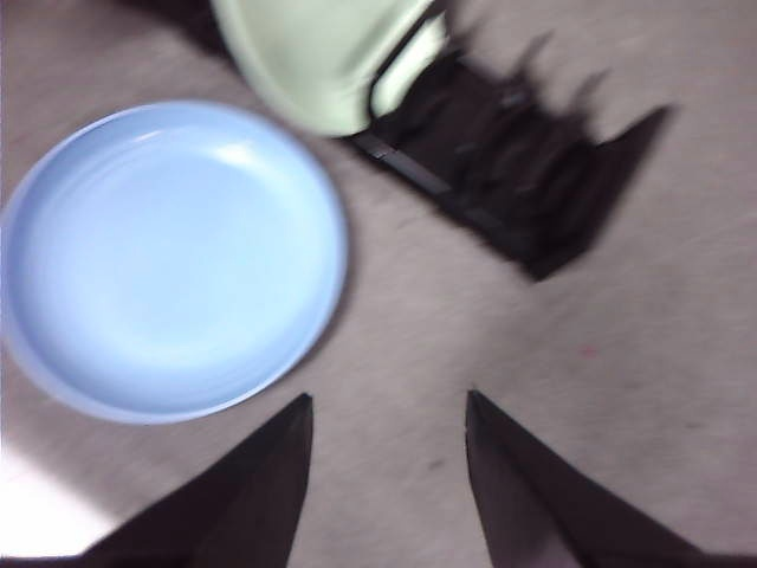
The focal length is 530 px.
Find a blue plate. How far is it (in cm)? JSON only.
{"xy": [170, 255], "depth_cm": 34.7}
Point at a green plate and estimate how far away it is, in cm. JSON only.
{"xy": [319, 53], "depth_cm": 35.2}
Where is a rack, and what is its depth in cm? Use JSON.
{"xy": [509, 178], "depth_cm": 38.9}
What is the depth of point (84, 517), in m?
0.30
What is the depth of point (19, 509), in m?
0.30
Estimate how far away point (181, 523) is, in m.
0.07
